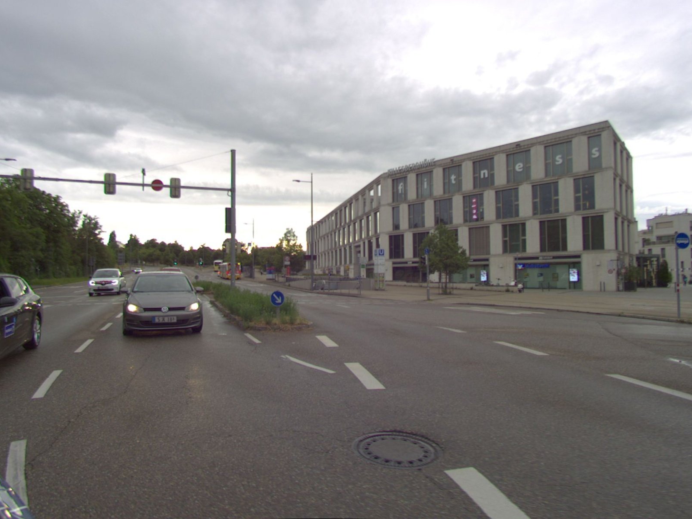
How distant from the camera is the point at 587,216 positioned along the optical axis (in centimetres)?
4486

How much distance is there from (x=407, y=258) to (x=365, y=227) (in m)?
13.7

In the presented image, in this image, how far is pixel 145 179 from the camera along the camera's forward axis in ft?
71.3

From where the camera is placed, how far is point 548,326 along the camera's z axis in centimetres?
1376

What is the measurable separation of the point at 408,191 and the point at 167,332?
53.3 m

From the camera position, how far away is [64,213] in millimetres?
61551

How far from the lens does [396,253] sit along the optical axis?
61.5m

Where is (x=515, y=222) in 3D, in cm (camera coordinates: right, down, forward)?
(1908, -406, 4985)

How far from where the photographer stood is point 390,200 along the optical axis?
206 feet

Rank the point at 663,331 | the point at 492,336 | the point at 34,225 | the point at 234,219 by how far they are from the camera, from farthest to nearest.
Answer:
the point at 34,225
the point at 234,219
the point at 663,331
the point at 492,336

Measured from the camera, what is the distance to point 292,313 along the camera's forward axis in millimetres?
11932

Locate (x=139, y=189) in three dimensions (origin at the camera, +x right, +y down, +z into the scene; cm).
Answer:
(-1042, -342, 2121)

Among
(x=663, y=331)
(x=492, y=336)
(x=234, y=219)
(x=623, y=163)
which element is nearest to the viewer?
(x=492, y=336)

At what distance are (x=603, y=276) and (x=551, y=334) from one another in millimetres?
37830

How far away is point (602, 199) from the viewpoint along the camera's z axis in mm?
43819

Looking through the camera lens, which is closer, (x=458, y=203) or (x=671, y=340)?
(x=671, y=340)

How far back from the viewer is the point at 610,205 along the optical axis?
4338cm

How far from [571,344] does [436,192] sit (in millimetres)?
48985

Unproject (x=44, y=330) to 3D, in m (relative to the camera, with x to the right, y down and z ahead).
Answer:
(-6.18, 1.42, 8.56)

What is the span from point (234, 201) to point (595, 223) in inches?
1493

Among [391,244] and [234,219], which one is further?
[391,244]

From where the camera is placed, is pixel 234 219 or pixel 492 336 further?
pixel 234 219

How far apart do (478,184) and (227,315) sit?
45.0 m
